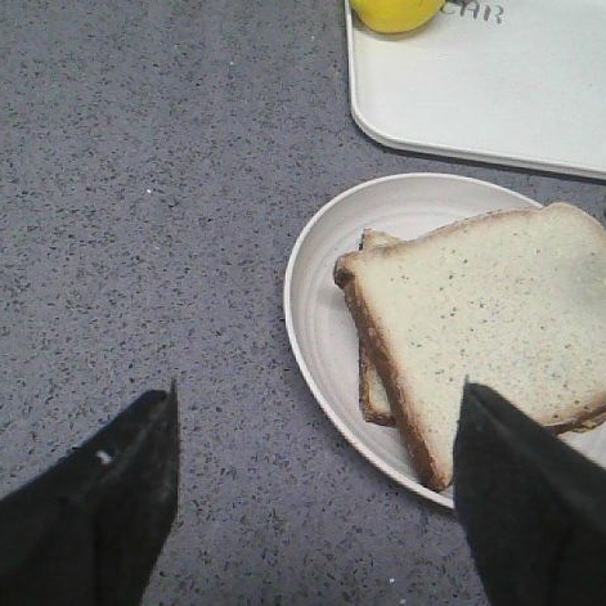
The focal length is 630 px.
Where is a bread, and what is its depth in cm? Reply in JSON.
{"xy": [524, 303], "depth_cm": 29.7}
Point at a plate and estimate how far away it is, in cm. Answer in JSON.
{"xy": [407, 205], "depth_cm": 37.1}
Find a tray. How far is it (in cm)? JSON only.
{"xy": [592, 89], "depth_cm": 50.9}
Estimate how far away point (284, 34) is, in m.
0.466
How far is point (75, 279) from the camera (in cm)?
31.0
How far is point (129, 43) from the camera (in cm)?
42.4
